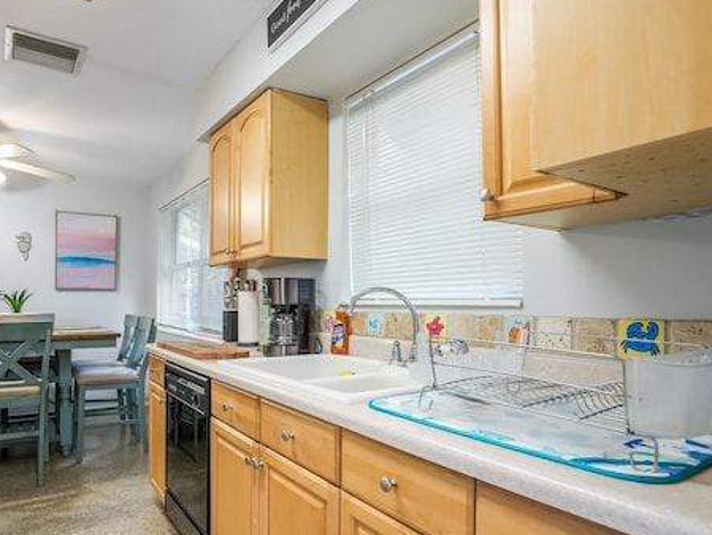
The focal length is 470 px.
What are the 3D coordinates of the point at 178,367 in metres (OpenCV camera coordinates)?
(-0.82, 0.46, 2.05)

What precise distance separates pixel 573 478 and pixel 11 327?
3.09 m

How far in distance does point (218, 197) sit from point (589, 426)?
226 cm

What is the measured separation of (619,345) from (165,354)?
1.90 meters

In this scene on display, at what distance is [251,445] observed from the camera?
57.7 inches

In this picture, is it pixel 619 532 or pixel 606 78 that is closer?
pixel 619 532

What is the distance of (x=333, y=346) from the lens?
2095 mm

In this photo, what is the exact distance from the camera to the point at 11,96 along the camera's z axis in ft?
9.16

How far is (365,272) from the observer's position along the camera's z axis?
2131mm

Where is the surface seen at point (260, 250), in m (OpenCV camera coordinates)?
(-0.46, -0.08, 2.21)

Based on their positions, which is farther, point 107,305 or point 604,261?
point 107,305

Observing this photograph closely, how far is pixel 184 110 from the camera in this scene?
10.5 feet

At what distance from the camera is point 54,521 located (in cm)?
217

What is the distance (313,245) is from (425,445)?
1506mm

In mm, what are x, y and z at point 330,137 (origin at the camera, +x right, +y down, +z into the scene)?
(-138, -643, 2368)

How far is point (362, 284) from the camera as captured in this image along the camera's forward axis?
214 cm

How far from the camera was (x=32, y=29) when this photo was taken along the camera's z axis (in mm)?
2136

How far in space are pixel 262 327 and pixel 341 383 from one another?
2.90ft

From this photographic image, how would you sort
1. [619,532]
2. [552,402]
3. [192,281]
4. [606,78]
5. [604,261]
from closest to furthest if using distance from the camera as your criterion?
[619,532] < [606,78] < [552,402] < [604,261] < [192,281]

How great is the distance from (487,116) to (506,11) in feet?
0.78

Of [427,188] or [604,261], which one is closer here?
[604,261]

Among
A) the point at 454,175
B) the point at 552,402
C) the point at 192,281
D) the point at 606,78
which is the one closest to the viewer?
the point at 606,78

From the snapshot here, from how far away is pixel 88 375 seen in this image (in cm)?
323
